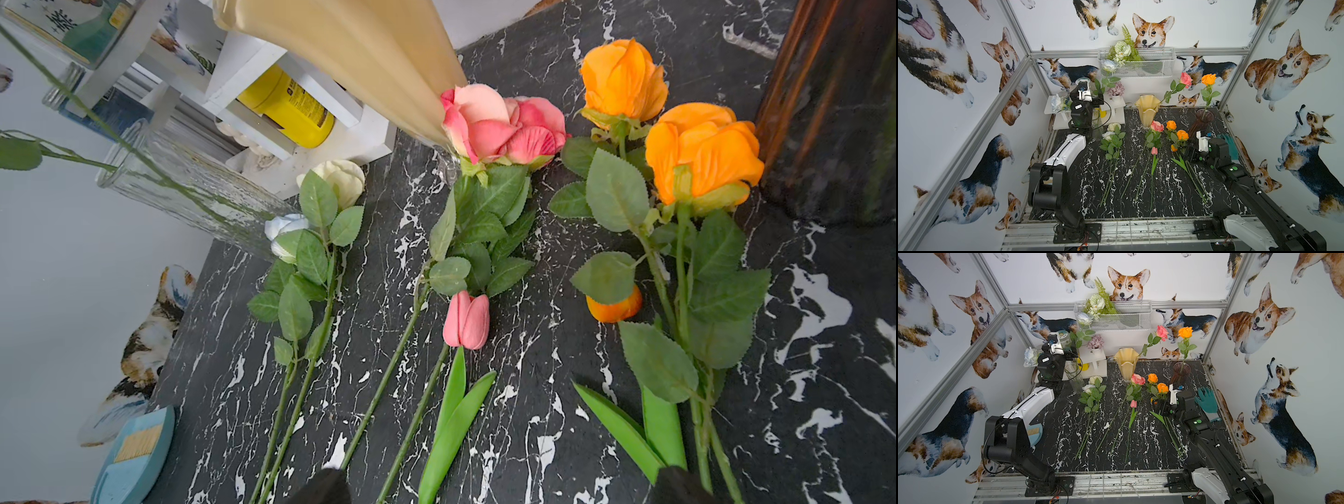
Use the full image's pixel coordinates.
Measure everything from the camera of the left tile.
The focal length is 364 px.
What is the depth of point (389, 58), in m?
0.261
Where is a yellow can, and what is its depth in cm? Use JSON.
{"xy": [284, 105], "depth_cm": 50.3}
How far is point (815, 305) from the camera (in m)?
0.213
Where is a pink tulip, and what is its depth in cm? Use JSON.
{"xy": [467, 320], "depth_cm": 29.2}
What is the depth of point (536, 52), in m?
0.416
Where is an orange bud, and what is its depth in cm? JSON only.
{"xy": [613, 308], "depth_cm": 24.5}
